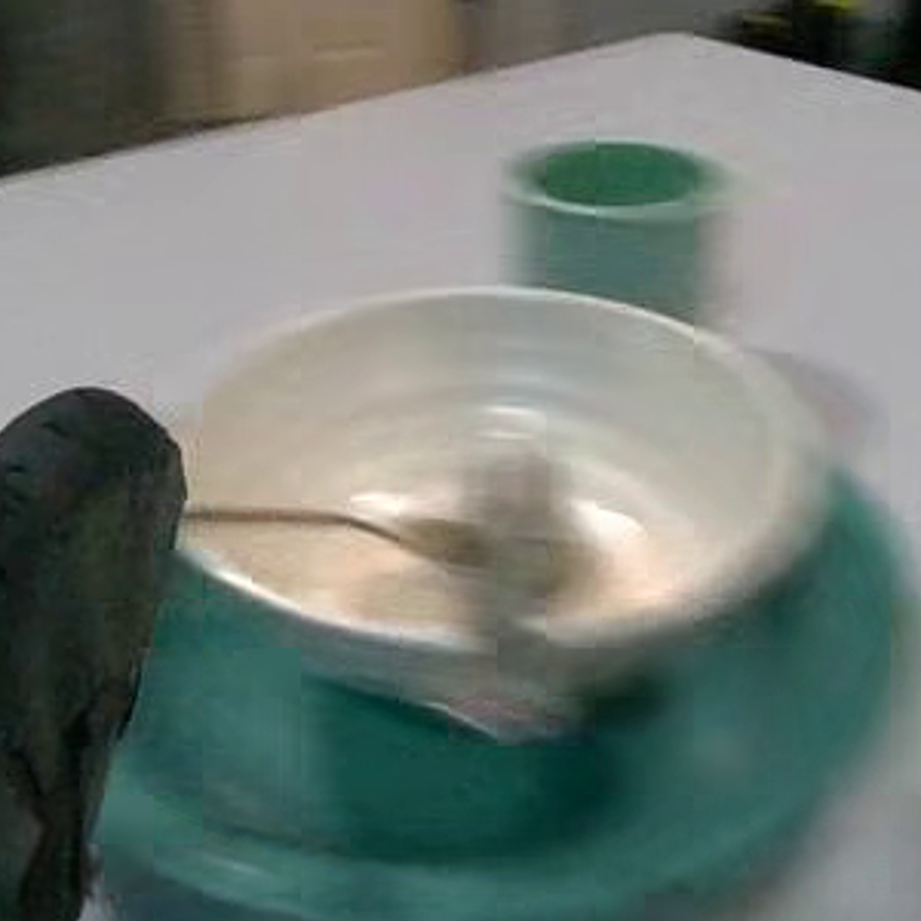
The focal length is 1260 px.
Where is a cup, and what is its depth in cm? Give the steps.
Location: (615, 216)
Endpoints: (518, 213), (713, 237)
Apparent size = √((713 - 518)² + (237 - 213)²) = 196 px
Actual size ≈ 6.7 cm
Depth = focal length × actual size / apparent size = 1260 × 6.7 / 196 = 43.1 cm
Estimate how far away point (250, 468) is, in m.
0.325
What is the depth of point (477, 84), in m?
0.841
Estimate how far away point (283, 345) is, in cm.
34.9
